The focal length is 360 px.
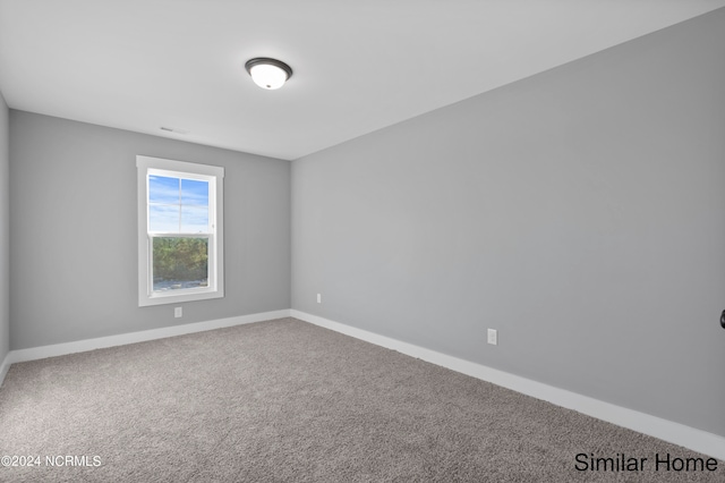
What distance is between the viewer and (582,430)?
2.24 metres

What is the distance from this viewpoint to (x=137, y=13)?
1996 millimetres

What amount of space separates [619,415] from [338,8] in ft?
9.86

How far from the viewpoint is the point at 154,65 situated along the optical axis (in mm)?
2576

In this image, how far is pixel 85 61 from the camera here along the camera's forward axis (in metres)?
2.53

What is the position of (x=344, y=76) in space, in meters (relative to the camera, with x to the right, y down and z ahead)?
(-0.14, -1.28, 2.77)

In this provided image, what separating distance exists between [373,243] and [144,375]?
256 centimetres

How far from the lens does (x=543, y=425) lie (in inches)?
90.4

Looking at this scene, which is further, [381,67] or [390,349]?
[390,349]

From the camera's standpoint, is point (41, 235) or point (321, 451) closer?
point (321, 451)

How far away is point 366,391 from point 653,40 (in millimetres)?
3035

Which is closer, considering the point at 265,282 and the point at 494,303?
the point at 494,303

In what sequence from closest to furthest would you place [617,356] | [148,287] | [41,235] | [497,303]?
[617,356], [497,303], [41,235], [148,287]

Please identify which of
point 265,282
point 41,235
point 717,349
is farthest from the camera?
point 265,282

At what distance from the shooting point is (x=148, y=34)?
2.20 meters

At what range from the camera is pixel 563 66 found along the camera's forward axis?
2.55 m

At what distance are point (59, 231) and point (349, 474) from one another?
3804mm

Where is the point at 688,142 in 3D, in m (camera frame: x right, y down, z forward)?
(1.87, -0.57, 2.05)

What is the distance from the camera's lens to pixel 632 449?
204cm

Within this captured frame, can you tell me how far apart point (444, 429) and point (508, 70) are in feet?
8.40

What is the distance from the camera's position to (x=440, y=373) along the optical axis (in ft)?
10.5

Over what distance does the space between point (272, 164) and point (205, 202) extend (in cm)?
113

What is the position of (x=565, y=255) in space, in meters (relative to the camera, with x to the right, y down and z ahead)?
(1.46, 0.10, 2.56)
